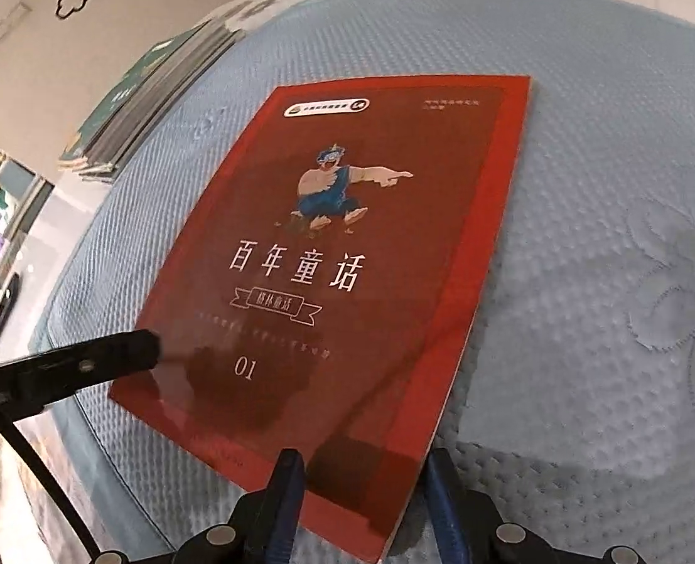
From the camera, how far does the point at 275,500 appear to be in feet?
0.257

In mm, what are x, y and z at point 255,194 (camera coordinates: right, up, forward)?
(-46, 45, 190)

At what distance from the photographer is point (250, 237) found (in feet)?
0.575

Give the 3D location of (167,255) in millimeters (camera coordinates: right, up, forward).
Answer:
(-101, 19, 205)

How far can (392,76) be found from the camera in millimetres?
201

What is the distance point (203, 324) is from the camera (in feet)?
0.540

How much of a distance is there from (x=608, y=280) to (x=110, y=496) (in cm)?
24.4

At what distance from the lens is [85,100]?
1134mm

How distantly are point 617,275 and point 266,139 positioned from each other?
0.189 m

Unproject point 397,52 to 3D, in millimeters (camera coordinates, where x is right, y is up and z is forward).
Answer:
(29, 150, 217)

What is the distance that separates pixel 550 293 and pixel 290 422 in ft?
0.318

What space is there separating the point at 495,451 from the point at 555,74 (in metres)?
0.182

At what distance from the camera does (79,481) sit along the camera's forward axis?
17.1cm

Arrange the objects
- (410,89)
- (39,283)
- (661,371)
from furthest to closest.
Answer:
(39,283), (410,89), (661,371)

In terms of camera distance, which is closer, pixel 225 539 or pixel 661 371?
pixel 225 539

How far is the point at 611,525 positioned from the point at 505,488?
0.115ft

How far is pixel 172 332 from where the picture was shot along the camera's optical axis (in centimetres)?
17.3

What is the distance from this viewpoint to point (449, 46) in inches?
7.95

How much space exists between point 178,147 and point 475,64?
223 mm

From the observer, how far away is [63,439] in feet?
0.637

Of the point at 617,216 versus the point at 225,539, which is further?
the point at 617,216

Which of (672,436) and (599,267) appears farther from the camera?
(599,267)

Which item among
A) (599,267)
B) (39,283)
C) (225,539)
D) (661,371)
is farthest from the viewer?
(39,283)
